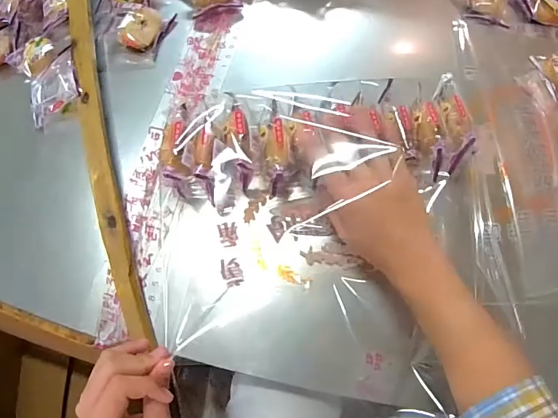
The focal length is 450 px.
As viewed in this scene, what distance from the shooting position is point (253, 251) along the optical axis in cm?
47.5

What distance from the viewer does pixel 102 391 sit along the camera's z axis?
28.9cm

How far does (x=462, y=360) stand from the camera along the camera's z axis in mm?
339

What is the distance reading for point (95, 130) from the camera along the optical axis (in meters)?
0.485

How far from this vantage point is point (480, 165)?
50.5 cm

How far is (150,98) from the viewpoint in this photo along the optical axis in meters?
0.549

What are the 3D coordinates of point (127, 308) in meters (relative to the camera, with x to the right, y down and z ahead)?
(-0.161, 0.102, 0.447)

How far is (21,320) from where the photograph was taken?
0.477m

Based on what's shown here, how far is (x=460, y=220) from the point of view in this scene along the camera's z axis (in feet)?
1.600

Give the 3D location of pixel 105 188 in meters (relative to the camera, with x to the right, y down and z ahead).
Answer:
(-0.195, -0.025, 0.476)

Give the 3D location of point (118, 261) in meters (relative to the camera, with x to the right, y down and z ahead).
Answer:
(-0.174, 0.054, 0.460)

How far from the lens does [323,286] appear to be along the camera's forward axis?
467mm
